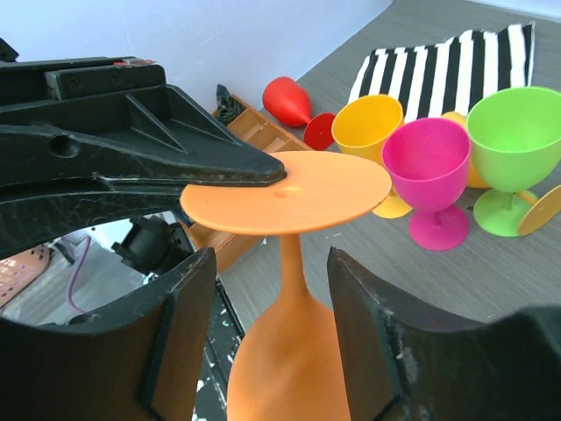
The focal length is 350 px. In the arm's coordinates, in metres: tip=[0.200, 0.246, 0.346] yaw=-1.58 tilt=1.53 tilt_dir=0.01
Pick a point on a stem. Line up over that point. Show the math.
Stem: at (291, 267)
Going straight down, the gripper lands at: (270, 255)
Offset right in the picture ≈ 0.010 m
Offset up in the picture ≈ -0.010 m
Picture right, in the arm's axes = (cos(yaw), sin(yaw)) = (cos(-1.58), sin(-1.58)) = (-0.009, -1.000)
Picture up, in the arm's axes = (-sin(yaw), cos(yaw)) = (1.000, -0.009)
Move = offset right × picture right + offset up × picture up = 0.010 × (-0.009, -1.000) + (-0.010) × (1.000, -0.009) = (-0.010, -0.010) m
Goal = tip + move = (0.200, 0.246) + (-0.010, -0.010) = (0.190, 0.236) m
Distance to move = √((-0.010)² + (-0.010)²) = 0.014 m
Lined up before moving (within 0.02 m)? 0.014 < 0.02, so yes
